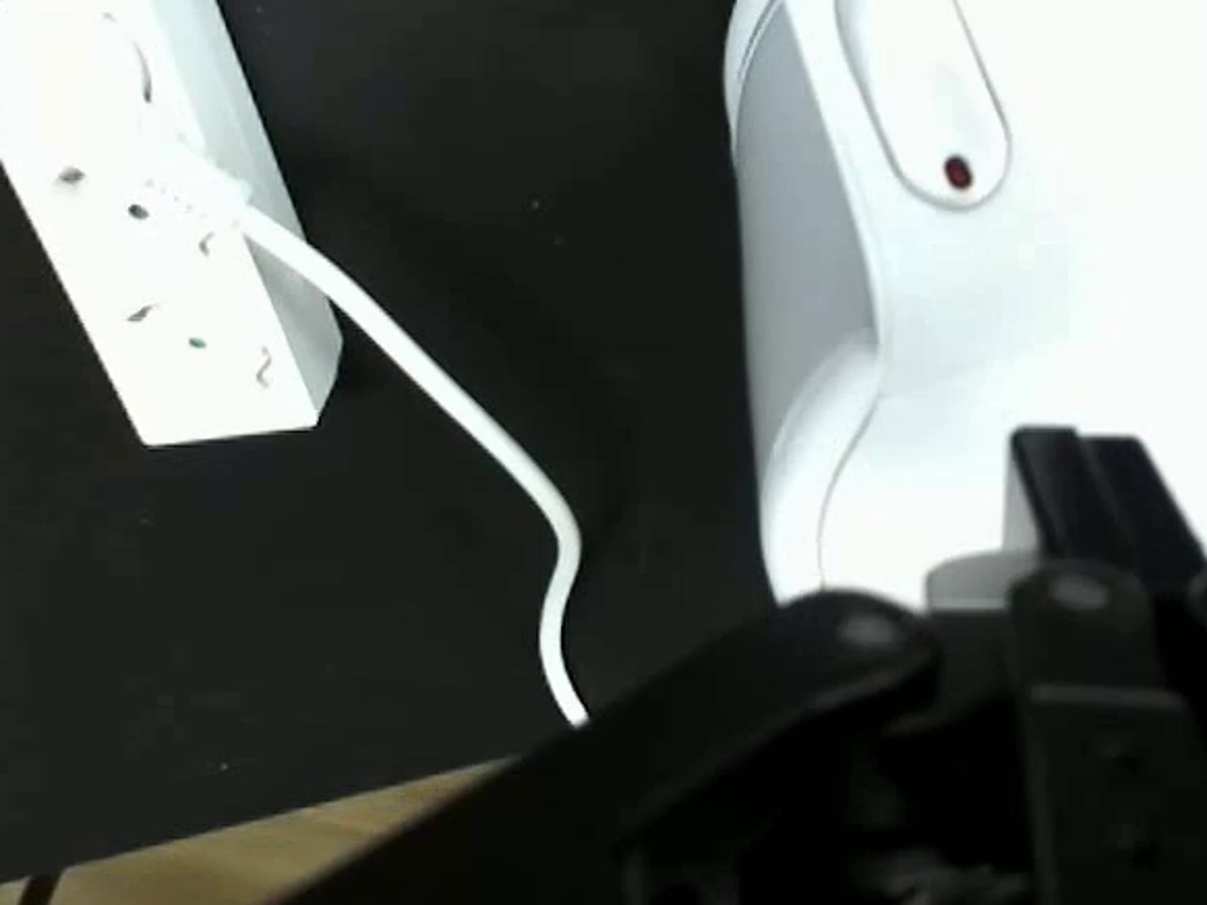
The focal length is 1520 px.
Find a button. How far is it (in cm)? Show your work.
Position in the image: (909, 46)
Edge pixels: (866, 100), (976, 53)
Apparent span = sqrt((976 - 866)^2 + (100 - 53)^2) = 120 px
Real span ≈ 1.8 cm
Depth = focal length * real span / apparent span = 1520 * 1.8 / 120 = 22.8 cm
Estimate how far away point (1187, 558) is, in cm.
13.9
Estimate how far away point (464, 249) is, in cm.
42.3
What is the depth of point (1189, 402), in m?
0.21
